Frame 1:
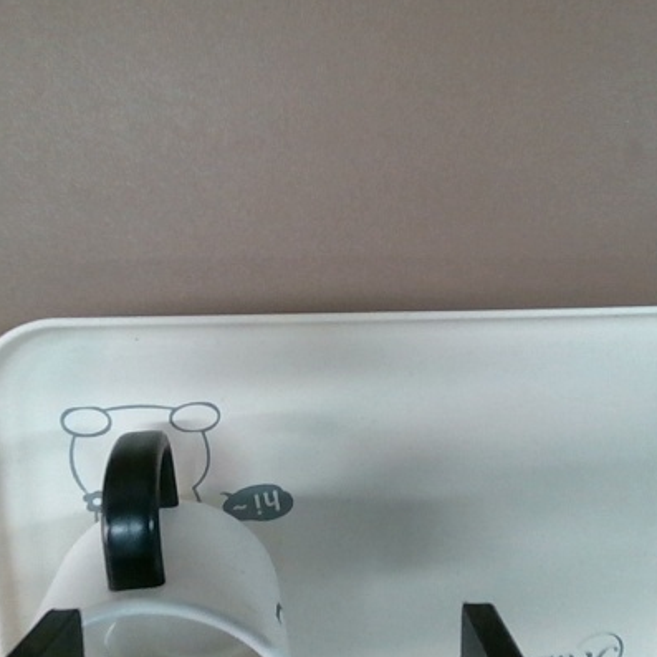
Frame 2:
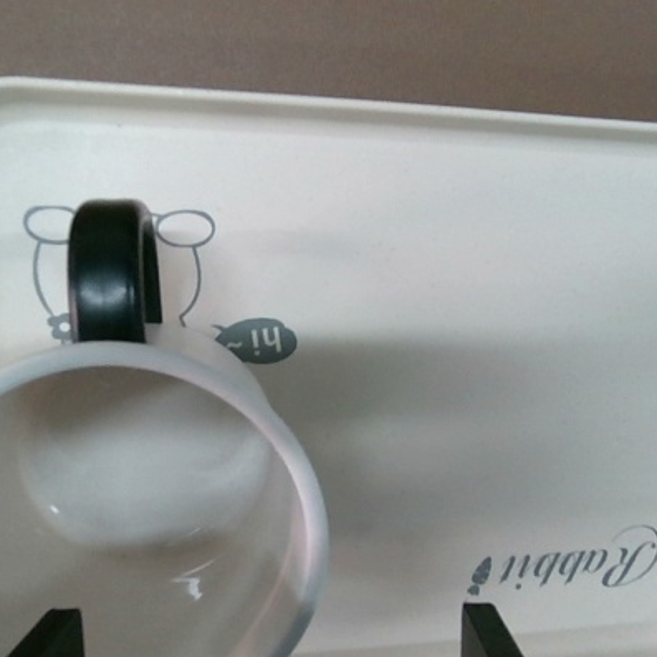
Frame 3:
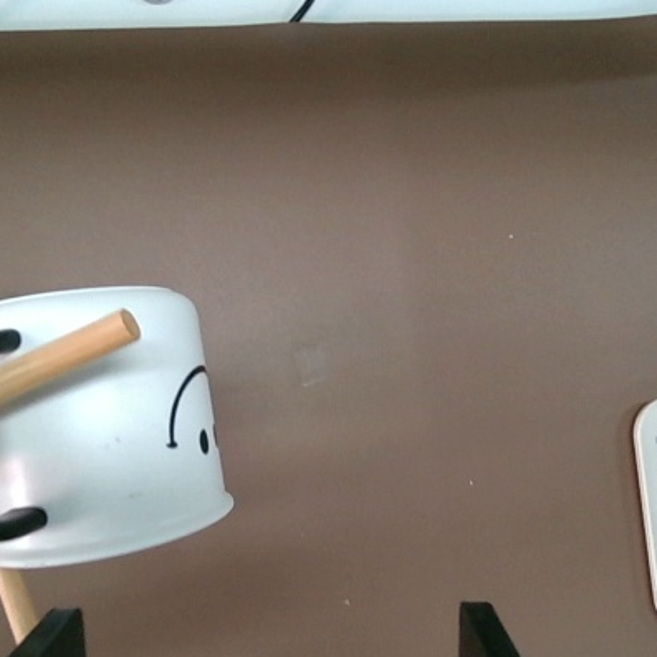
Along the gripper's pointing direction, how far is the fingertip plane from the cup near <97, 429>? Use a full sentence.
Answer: The cup near <97, 429> lies ahead of the gripper tips, along the gripper axis, by 42 mm.
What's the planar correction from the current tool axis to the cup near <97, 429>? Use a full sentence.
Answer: Getting the TCP in line with the cup near <97, 429> takes 59 mm to the left and 42 mm up.
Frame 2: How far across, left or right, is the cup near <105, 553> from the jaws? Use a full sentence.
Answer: The lateral offset of the cup near <105, 553> from the gripper fingertips is 63 mm to the left.
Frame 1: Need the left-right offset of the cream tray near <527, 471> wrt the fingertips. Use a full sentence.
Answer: The horizontal offset in the image from the tool tip to the cream tray near <527, 471> is 101 mm to the right.
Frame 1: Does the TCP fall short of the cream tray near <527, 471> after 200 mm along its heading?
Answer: no
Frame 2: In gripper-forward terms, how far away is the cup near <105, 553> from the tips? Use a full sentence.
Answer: The along-axis distance from the fingertips to the cup near <105, 553> works out to 56 mm.
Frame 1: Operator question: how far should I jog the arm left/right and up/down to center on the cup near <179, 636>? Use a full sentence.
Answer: To center the cup near <179, 636> on the tool axis, the gripper moves 47 mm to the left and 54 mm down.
